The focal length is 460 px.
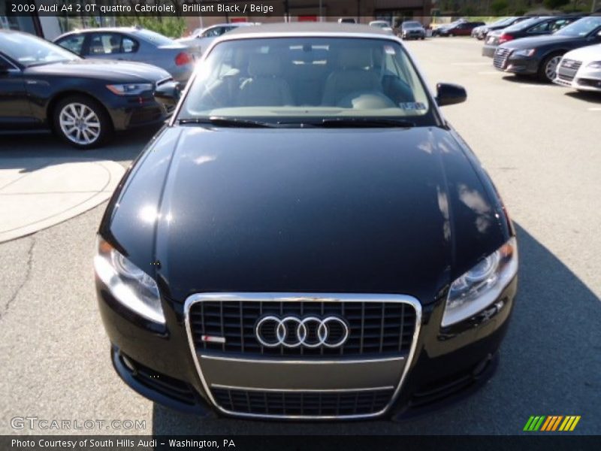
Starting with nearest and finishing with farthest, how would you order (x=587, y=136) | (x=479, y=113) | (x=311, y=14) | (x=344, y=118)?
(x=344, y=118)
(x=587, y=136)
(x=479, y=113)
(x=311, y=14)

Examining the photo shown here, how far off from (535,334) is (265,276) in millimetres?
1803

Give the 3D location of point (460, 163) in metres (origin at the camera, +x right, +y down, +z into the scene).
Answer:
(0.83, -0.32, 2.36)

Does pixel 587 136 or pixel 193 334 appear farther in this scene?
pixel 587 136

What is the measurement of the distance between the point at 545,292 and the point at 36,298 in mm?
3353

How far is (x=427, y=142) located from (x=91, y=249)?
2.68 meters

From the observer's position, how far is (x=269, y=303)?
1.63 m

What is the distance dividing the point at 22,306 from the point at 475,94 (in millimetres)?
9729

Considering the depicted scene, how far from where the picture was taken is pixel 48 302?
9.72ft

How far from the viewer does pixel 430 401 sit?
1788mm

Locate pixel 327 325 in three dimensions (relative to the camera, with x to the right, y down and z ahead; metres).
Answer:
(0.09, 0.35, 1.62)

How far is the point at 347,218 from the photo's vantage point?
192cm

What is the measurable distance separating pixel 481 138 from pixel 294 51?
4180 millimetres

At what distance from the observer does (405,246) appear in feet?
5.86

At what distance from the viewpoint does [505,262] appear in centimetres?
189

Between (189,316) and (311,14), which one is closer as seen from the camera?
(189,316)

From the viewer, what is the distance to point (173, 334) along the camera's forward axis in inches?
67.0

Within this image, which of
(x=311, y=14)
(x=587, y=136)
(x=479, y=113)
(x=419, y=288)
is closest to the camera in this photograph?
(x=419, y=288)

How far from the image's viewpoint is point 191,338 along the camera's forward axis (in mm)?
1682

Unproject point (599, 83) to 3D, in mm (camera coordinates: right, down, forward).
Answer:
(5562, -2638, 8484)

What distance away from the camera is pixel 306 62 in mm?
3289

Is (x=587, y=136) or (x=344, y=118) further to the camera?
(x=587, y=136)

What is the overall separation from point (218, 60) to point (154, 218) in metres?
1.79
